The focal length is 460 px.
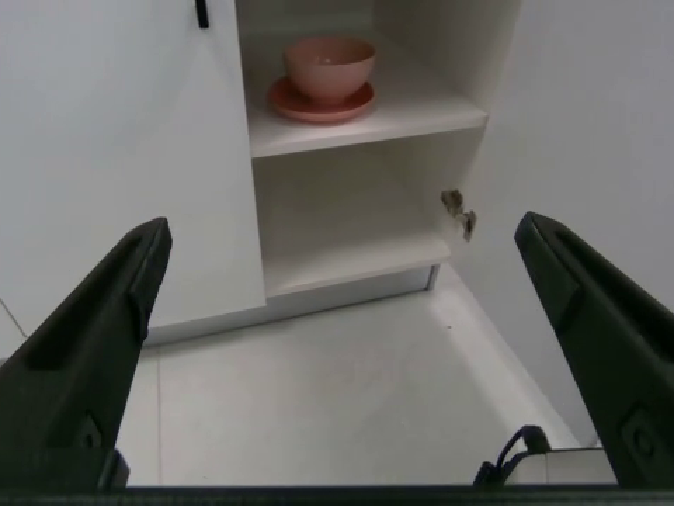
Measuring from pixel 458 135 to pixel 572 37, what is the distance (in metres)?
0.247

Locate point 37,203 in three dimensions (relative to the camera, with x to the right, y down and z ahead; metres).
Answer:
(-0.382, -0.063, 0.562)

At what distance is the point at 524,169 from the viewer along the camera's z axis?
666mm

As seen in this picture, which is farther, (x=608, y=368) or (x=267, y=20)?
(x=267, y=20)

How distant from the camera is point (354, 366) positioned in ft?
2.709

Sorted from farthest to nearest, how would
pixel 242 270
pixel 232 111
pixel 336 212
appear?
pixel 336 212
pixel 242 270
pixel 232 111

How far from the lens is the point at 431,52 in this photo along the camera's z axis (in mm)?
820

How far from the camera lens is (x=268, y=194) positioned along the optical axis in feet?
3.189

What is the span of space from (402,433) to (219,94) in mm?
579

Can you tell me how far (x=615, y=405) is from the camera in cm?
8.9

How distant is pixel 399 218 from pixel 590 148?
418 mm

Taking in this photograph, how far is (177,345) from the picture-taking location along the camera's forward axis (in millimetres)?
839

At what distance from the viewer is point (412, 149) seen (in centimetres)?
92.1

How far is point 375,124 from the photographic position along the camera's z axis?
26.86 inches

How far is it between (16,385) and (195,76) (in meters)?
0.523

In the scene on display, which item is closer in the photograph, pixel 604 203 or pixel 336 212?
pixel 604 203

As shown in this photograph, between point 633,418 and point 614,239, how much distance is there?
0.562 m

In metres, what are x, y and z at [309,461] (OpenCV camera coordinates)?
(-0.043, 0.327, 0.704)

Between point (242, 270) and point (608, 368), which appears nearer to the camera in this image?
point (608, 368)

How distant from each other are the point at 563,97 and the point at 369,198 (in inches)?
17.97

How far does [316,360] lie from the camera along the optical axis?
0.832m

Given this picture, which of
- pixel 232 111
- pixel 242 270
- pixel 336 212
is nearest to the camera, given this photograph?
pixel 232 111

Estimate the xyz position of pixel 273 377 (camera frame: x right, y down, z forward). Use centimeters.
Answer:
(-11.4, 22.2, 80.3)
